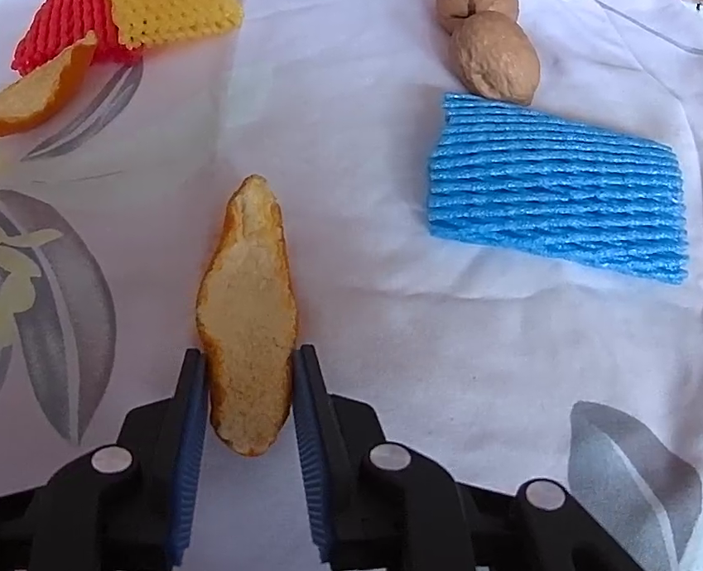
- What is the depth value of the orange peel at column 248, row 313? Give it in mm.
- about 124 millimeters
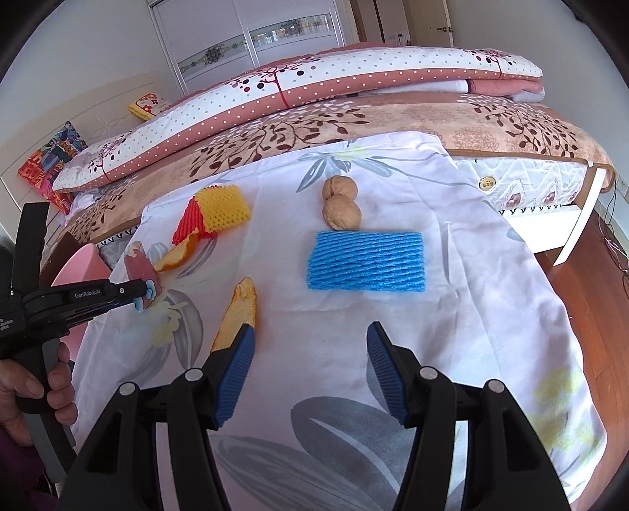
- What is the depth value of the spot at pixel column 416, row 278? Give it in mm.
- about 155 millimeters
